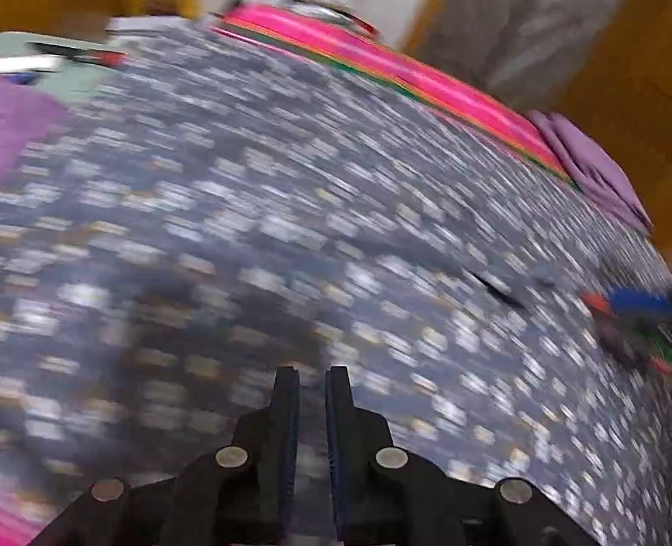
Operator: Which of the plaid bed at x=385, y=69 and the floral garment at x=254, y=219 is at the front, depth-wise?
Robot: the floral garment
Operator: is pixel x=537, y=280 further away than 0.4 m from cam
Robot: no
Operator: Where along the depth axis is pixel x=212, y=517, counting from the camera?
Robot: about 0.060 m
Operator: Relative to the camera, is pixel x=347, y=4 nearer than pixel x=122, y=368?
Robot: no
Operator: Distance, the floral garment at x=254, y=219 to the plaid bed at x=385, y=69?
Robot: about 0.380 m
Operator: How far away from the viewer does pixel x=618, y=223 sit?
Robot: about 0.487 m
